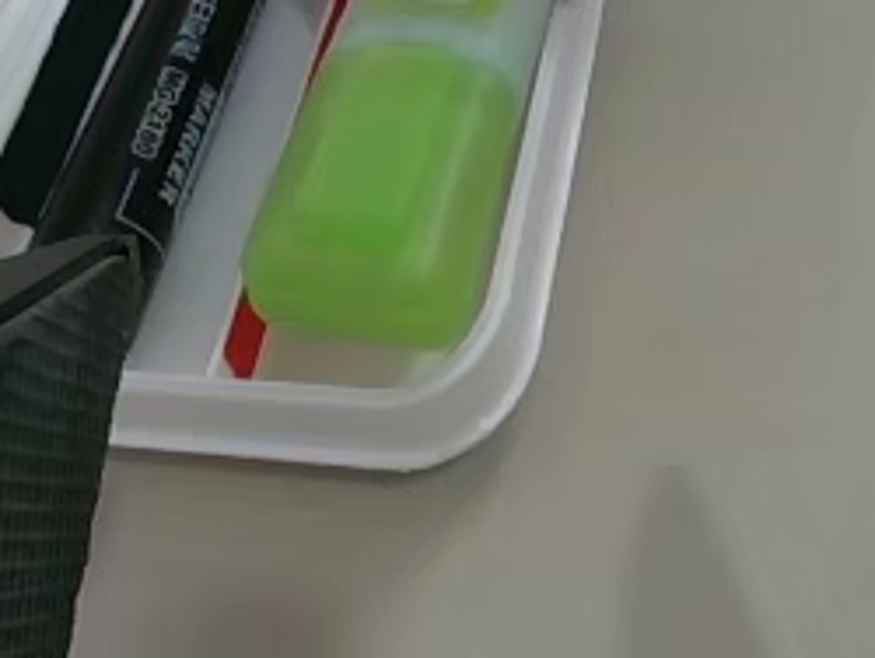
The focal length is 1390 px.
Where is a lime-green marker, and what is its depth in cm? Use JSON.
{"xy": [379, 218], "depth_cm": 15.9}
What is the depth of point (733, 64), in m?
0.208
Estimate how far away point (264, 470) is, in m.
0.181
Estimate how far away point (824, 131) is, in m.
0.198
